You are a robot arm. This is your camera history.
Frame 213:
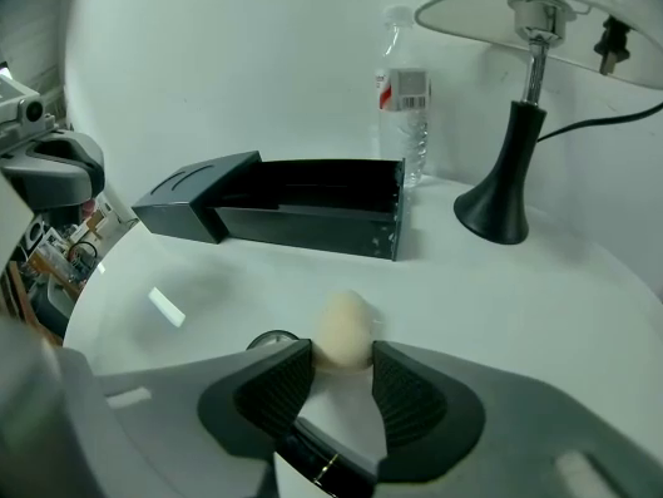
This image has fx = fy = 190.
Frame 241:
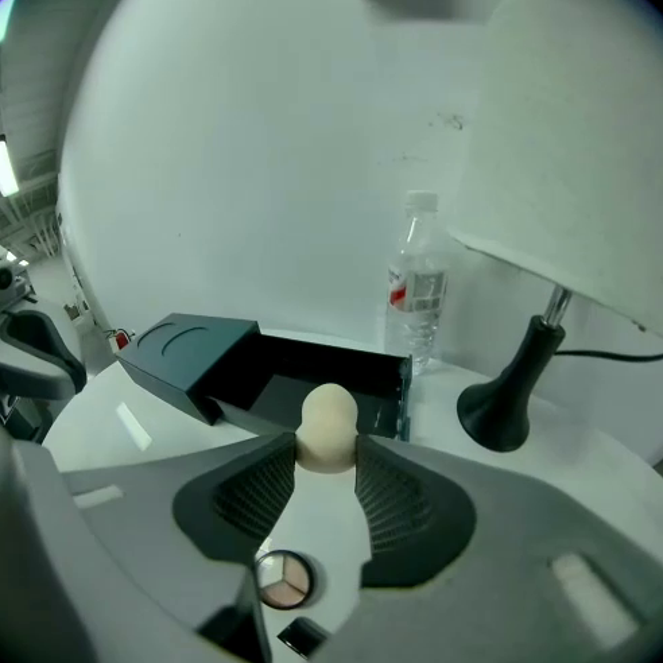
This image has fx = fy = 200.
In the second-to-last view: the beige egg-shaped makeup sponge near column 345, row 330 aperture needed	3.7 cm
